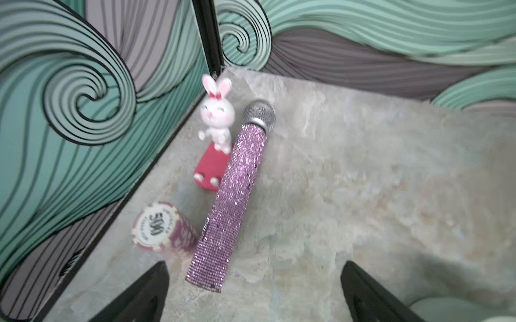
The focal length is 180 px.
the rhinestone microphone located at [231, 195] side relative to gripper (left/right)	left
left or right from the gripper to the bunny figurine located at [216, 120]	left
vertical error from the gripper axis to the bunny figurine located at [216, 120], wrist view	up by 33 millimeters
the bunny figurine located at [216, 120] observed depth	222 millimeters
the rhinestone microphone located at [231, 195] offset from the jaw tips along pointing direction	110 millimeters
